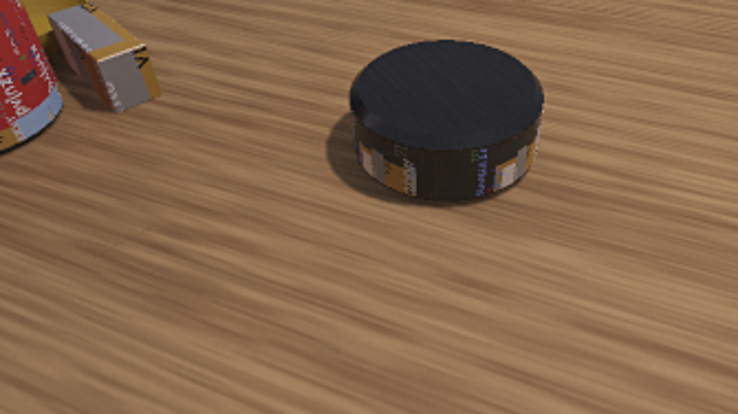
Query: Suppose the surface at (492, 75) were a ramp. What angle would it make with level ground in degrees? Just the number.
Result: 0
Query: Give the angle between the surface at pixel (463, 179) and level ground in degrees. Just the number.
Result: 90
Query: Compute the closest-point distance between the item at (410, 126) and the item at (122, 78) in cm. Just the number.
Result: 11.3
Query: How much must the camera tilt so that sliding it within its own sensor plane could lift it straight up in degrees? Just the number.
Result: 43
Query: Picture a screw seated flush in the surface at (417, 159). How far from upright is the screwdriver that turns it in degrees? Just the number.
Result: 89
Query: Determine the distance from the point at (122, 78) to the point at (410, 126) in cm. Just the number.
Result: 16.1
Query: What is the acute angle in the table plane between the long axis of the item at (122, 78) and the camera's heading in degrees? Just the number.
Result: 36
